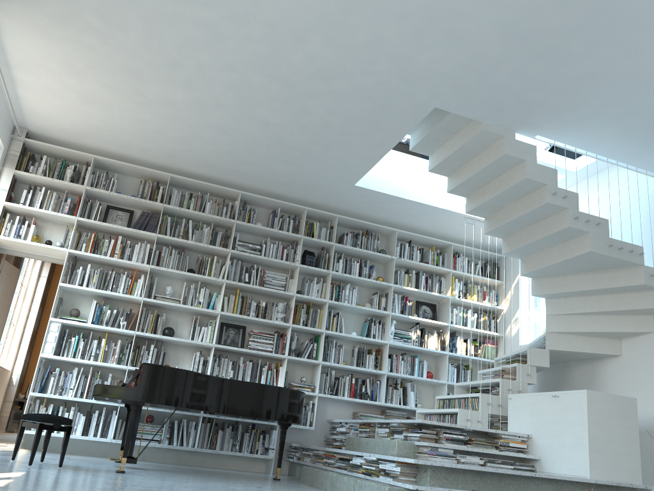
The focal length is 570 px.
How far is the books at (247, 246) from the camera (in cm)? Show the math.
Opposite edges: (237, 243), (261, 248)
True size ~ 28.9 cm
Size in the image = sqrt((261 - 237)**2 + (248 - 243)**2) = 25 px
Depth = focal length * true size / size in the image = 570 * 28.9 / 25 = 658.9 cm
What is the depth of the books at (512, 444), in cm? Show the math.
Opposite edges: (497, 443), (527, 446)
True size ~ 26.4 cm
Size in the image = sqrt((527 - 497)**2 + (446 - 443)**2) = 30 px
Depth = focal length * true size / size in the image = 570 * 26.4 / 30 = 501.6 cm
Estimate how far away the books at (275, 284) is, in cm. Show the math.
Opposite edges: (264, 281), (285, 286)
True size ~ 26.5 cm
Size in the image = sqrt((285 - 264)**2 + (286 - 281)**2) = 22 px
Depth = focal length * true size / size in the image = 570 * 26.5 / 22 = 686.6 cm
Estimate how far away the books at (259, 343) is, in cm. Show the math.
Opposite edges: (248, 342), (274, 344)
True size ~ 30.6 cm
Size in the image = sqrt((274 - 248)**2 + (344 - 342)**2) = 26 px
Depth = focal length * true size / size in the image = 570 * 30.6 / 26 = 670.8 cm
